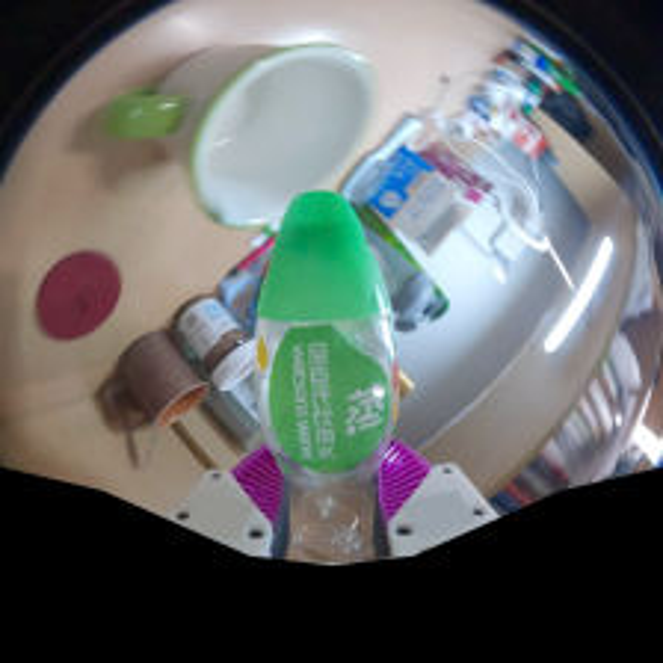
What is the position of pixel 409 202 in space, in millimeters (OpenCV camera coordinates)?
(126, -206, 369)

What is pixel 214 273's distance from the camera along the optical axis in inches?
11.31

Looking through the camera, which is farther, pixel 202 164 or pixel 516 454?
pixel 516 454

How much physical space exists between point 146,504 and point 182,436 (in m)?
0.14

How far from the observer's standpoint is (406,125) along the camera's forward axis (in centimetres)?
27.3

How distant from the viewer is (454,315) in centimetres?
59.8

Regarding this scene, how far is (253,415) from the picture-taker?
1.157 ft

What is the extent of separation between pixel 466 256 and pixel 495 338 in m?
0.23

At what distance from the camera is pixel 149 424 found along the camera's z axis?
0.28 metres

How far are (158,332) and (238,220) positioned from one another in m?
0.23

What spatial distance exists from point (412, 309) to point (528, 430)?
25.2 centimetres

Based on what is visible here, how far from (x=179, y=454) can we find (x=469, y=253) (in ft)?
2.40

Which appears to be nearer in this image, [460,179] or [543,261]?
[460,179]

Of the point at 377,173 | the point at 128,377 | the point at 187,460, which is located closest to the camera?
the point at 128,377

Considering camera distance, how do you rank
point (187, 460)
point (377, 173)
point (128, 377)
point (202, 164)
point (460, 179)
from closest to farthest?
1. point (202, 164)
2. point (128, 377)
3. point (187, 460)
4. point (377, 173)
5. point (460, 179)

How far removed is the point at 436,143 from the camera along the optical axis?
1.306 feet

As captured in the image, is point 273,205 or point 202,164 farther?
point 273,205

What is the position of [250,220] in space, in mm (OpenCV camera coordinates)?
(-42, -56, 120)

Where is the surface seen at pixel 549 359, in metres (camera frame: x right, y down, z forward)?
(0.383, 0.052, 0.330)

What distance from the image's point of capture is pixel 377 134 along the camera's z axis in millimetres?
278

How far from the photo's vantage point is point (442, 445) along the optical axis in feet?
1.49

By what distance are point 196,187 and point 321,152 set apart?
87mm

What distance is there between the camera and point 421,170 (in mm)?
340
